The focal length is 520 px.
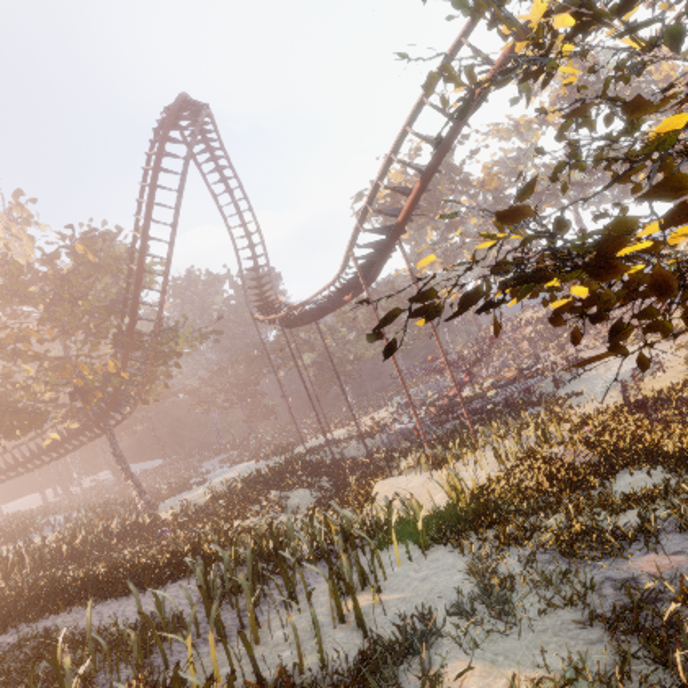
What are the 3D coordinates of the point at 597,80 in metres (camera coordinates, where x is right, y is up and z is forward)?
(28.76, 29.38, 59.72)

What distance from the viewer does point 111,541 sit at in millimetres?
24600

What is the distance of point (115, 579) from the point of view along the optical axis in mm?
14549

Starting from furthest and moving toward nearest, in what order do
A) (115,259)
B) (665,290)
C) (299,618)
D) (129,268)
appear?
1. (115,259)
2. (129,268)
3. (299,618)
4. (665,290)

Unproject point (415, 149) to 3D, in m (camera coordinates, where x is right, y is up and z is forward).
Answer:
(7.56, 19.62, 54.85)

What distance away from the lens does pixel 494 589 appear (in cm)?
607

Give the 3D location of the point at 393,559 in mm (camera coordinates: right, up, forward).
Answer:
(929, -4037, 9386)

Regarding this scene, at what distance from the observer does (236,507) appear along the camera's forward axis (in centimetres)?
2274

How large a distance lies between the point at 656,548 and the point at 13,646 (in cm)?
1237

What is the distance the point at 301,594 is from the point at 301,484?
55.6 feet

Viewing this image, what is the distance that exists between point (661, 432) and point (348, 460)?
66.8 ft

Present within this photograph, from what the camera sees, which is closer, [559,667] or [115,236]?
[559,667]

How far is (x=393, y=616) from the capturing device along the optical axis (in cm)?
683

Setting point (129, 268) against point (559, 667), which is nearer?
point (559, 667)

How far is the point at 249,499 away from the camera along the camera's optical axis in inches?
941

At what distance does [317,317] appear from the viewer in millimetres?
28594

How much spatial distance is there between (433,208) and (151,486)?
43.6 meters

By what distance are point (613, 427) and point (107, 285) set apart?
3046 cm

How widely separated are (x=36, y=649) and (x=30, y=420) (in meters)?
22.9

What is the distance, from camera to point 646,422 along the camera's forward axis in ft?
53.9

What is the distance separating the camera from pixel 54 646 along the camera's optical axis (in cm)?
764

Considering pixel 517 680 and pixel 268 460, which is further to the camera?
pixel 268 460

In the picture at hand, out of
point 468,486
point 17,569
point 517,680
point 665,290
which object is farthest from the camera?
point 17,569
